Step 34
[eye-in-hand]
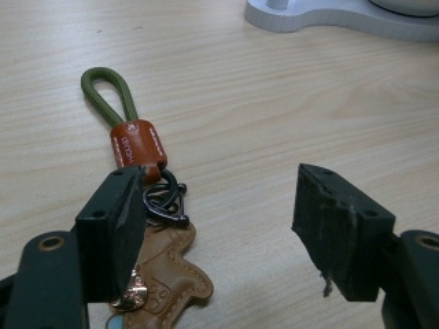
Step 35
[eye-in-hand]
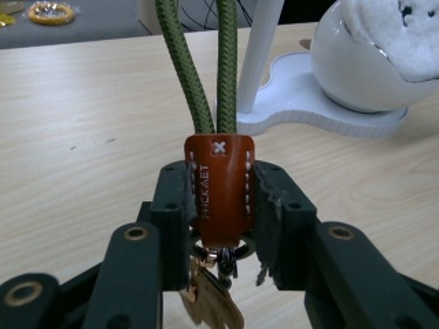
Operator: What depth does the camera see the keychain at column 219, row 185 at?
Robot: 3.7 inches
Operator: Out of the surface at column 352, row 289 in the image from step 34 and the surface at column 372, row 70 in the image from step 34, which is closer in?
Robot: The surface at column 352, row 289 in the image from step 34
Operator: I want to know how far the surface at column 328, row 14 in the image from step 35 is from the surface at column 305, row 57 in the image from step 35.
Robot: 4.2 inches
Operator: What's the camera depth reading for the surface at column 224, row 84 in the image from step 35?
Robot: 4.0 inches
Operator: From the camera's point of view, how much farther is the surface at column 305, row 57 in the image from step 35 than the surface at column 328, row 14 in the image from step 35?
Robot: 4.2 inches
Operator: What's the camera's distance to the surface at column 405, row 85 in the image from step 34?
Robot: 9.8 inches
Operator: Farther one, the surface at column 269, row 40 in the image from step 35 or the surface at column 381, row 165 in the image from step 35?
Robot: The surface at column 381, row 165 in the image from step 35
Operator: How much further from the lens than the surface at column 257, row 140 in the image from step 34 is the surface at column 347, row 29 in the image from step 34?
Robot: 4.8 inches
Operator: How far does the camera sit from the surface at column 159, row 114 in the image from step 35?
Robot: 11.8 inches
